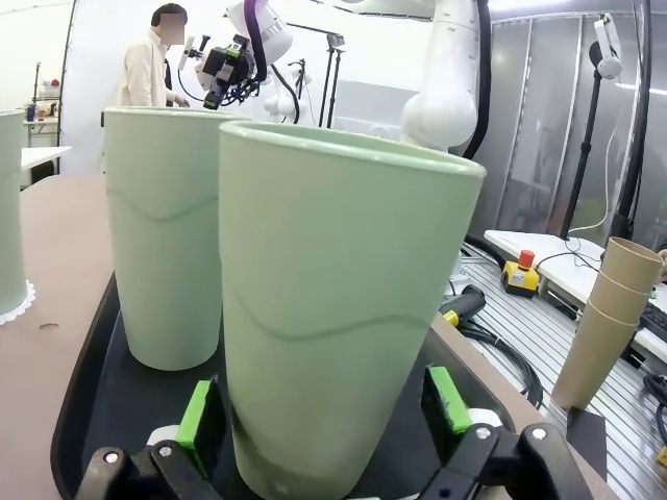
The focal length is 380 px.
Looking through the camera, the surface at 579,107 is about 226 cm away.
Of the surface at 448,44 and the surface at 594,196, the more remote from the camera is the surface at 594,196.
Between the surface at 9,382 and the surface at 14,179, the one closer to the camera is the surface at 9,382.
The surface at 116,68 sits 235 cm from the camera.
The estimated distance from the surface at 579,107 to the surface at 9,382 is 323 cm.
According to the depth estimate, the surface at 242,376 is 12 cm from the camera.
